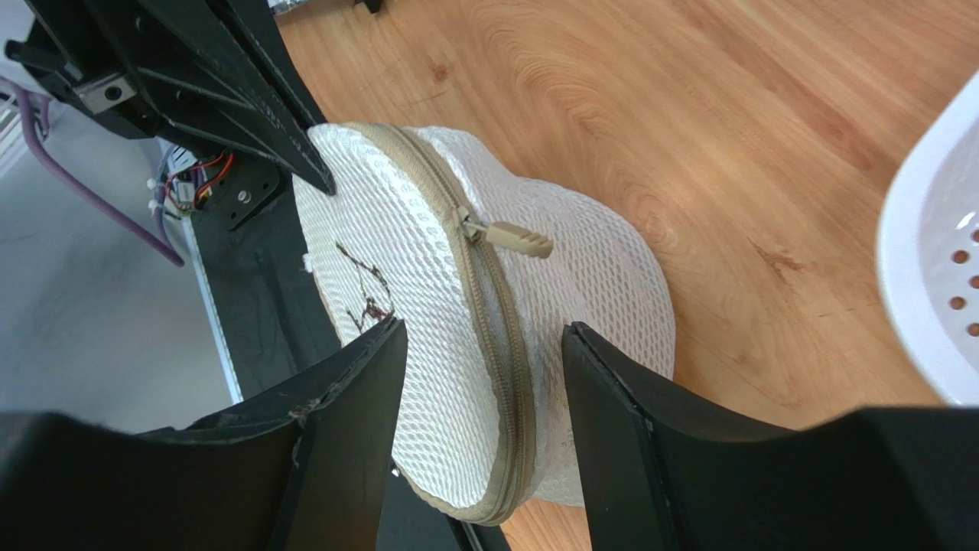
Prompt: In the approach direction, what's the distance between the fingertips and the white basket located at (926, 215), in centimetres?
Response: That'd be 3.6 cm.

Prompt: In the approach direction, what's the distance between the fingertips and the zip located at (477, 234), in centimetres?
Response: That'd be 1.1 cm.

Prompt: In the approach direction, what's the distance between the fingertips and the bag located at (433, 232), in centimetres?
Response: That'd be 1.6 cm.

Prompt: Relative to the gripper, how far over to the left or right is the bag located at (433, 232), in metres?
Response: 0.013 m left, more or less.

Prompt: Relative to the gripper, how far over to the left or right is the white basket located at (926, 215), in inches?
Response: 5.8 in right or so.

